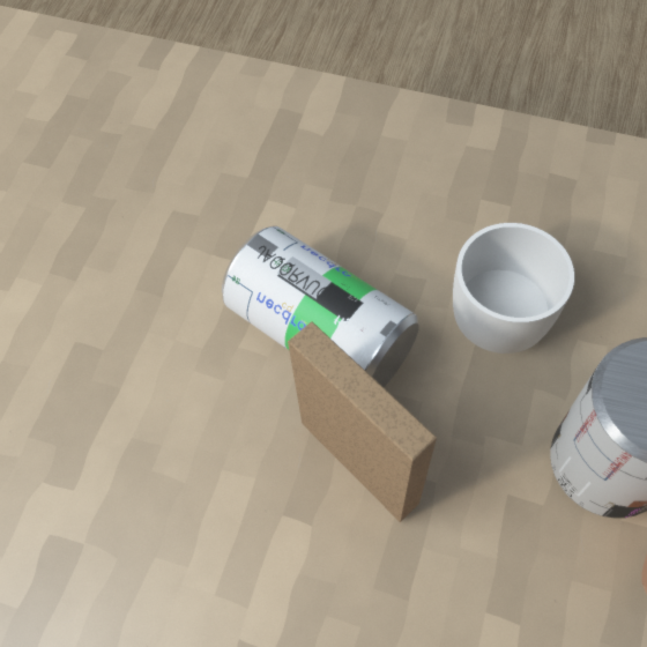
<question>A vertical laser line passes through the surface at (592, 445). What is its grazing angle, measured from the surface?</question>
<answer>0 deg</answer>
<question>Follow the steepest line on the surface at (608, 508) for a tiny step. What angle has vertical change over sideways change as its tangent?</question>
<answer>90 deg</answer>
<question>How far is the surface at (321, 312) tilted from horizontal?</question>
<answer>22 deg</answer>
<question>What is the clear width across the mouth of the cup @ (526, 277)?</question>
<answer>6.9 cm</answer>
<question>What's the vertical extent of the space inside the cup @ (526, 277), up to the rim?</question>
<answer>5.0 cm</answer>
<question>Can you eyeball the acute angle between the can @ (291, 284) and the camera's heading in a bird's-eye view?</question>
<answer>48 deg</answer>
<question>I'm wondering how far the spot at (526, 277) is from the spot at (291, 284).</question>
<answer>18.0 cm</answer>
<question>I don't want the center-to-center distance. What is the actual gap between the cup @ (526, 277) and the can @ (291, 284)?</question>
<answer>3.1 cm</answer>
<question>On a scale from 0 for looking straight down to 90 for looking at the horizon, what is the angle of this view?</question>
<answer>28 deg</answer>
